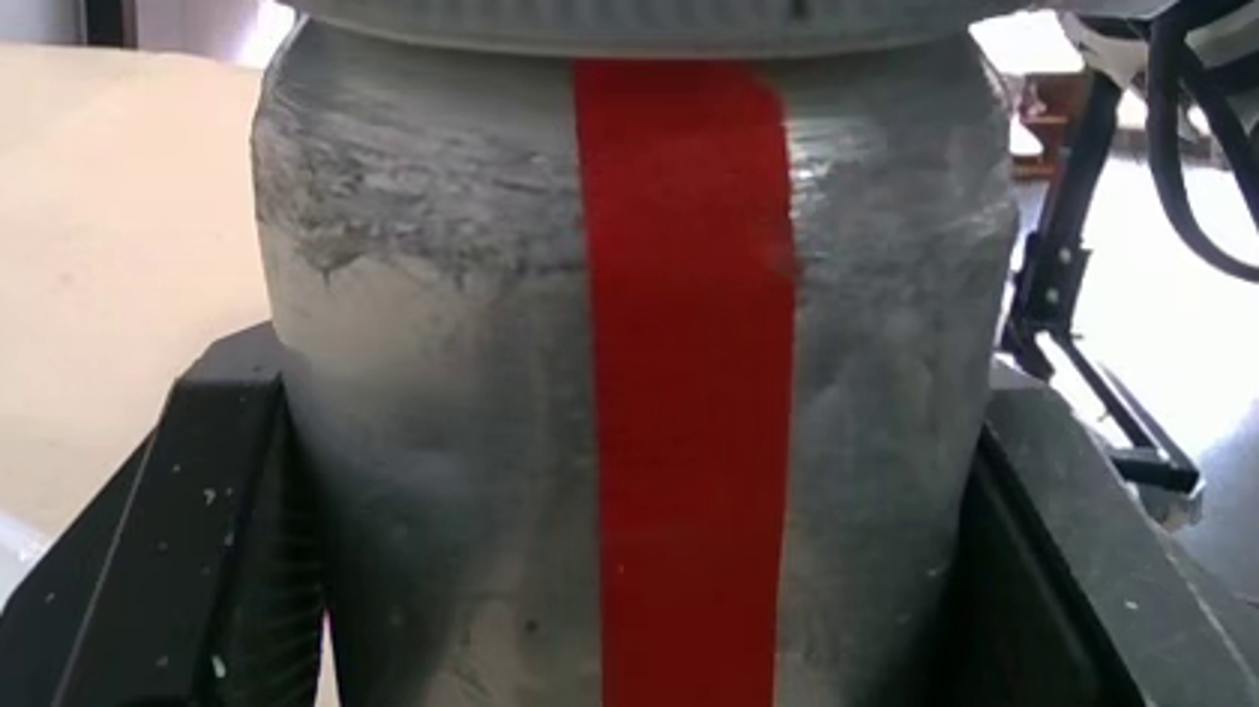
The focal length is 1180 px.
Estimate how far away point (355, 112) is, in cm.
6.4
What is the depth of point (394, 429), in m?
0.067
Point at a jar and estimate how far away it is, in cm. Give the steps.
Position in the image: (639, 543)
Edges: (289, 387), (984, 387)
Apparent size = 984 − 289 = 695 px
Physical size ≈ 4.1 cm
Depth = focal length × physical size ÷ apparent size = 1180 × 4.1 ÷ 695 = 7.0 cm
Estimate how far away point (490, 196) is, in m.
0.060
